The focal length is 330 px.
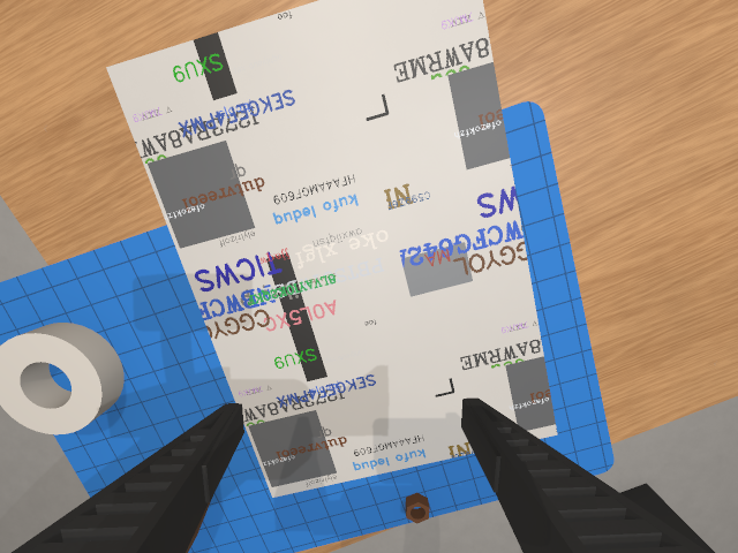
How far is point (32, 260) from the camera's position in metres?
1.090

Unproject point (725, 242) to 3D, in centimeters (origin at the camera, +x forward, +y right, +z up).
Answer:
(20.4, 21.9, 2.1)

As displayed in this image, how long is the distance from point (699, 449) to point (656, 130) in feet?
5.320

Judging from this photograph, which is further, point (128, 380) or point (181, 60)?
point (128, 380)

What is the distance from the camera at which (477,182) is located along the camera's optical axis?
0.198m

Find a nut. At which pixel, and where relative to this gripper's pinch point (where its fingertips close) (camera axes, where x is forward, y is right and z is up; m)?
(419, 512), offset (0.108, 0.043, -0.116)

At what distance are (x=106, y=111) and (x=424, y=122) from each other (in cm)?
18.4

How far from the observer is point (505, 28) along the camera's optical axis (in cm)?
18.2

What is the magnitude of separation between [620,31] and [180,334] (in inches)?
12.43

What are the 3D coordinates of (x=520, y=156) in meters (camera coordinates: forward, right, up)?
(0.195, 0.089, 0.071)

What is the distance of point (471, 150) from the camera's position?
19.4cm

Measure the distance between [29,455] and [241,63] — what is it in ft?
5.848

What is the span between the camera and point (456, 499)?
0.244 m

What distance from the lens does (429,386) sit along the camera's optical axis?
226 mm

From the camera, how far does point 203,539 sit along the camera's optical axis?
0.254 m

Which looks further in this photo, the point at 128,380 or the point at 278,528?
the point at 278,528

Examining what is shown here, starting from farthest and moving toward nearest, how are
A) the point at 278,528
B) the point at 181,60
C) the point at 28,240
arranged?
1. the point at 28,240
2. the point at 278,528
3. the point at 181,60

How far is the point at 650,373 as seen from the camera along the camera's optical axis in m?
0.223
